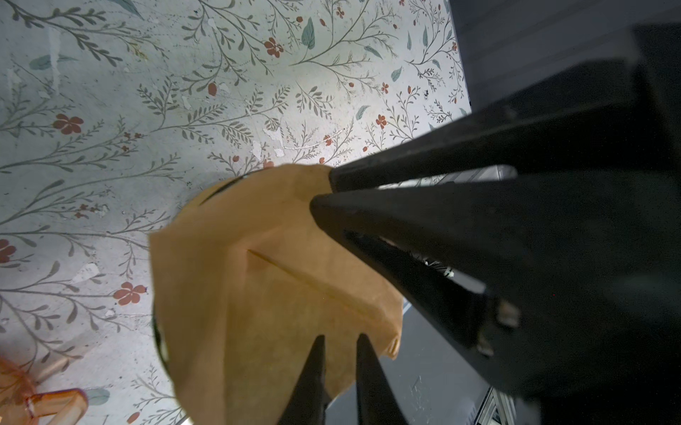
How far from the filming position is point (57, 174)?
167mm

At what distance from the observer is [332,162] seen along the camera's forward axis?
29.9cm

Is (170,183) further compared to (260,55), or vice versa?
(260,55)

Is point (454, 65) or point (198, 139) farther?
point (454, 65)

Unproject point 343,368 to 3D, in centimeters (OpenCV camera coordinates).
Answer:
(0.1, 6.3, 10.4)

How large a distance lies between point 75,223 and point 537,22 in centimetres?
67.1

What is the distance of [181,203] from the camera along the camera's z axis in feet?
0.684

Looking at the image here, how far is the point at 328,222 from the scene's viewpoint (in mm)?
87

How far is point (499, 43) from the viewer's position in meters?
0.470

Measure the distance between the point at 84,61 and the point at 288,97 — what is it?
0.157 meters

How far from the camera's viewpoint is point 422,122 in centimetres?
39.8

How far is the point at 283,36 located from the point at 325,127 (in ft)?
0.321

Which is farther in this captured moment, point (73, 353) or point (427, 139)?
point (73, 353)

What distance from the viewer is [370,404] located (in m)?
0.063

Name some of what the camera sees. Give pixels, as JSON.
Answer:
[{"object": "brown paper filter", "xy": [258, 294]}]

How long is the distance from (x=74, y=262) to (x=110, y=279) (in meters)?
0.024

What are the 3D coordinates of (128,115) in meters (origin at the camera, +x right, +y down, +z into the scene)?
(-0.167, -0.071, 0.187)

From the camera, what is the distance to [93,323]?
7.06 inches
